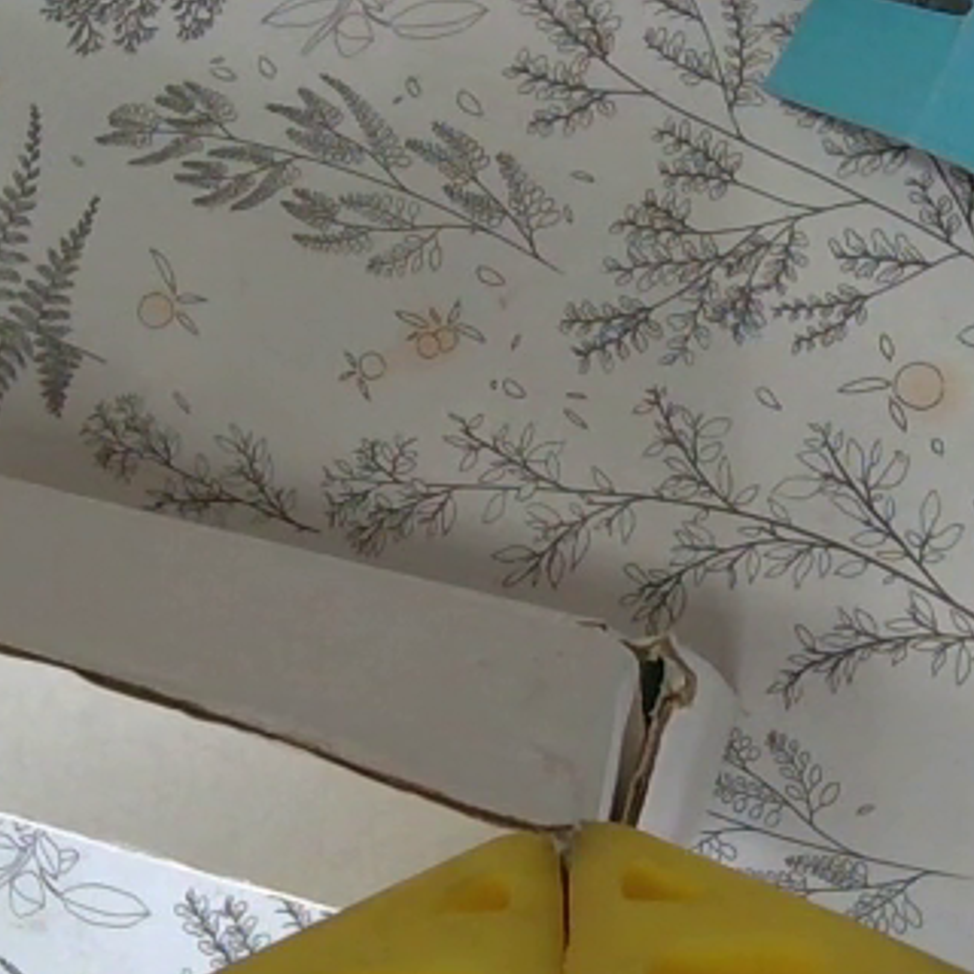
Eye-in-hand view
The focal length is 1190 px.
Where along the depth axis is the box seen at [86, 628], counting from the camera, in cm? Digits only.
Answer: 12.9
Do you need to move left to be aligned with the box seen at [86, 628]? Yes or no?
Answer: Yes
